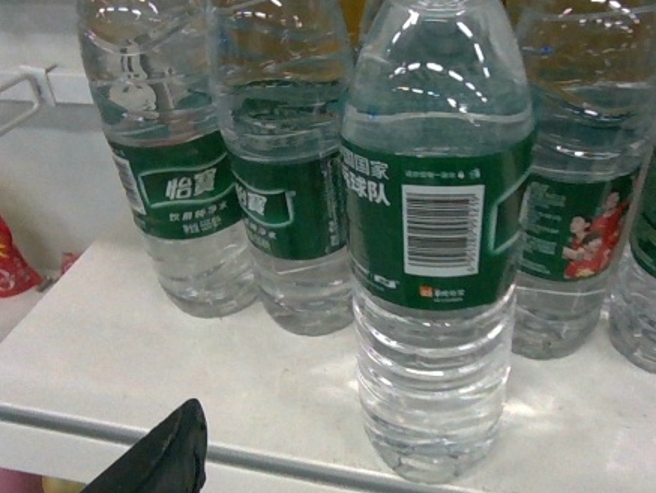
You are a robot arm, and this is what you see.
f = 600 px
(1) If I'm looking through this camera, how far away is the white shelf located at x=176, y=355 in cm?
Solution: 34.3 cm
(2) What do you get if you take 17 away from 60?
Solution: Taking 17 away from 60 leaves 43.
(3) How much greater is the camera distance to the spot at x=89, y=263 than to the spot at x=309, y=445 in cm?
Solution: 13.5 cm
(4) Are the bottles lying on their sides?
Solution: No, they are upright.
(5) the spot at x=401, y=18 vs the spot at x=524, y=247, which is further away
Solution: the spot at x=524, y=247
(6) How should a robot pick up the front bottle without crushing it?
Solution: Grip it gently around the middle and lift straight up.
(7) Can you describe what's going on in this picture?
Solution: Several clear plastic bottles with green labels stand on a white shelf, with one placed in front of the others. Something yellowish is visible behind them, and there is a bit of red off to the left. A dark gripper tip pokes in at the lower left.
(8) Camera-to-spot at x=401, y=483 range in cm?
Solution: 26.5 cm
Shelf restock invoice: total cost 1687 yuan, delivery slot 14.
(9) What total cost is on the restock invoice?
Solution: 1687 yuan
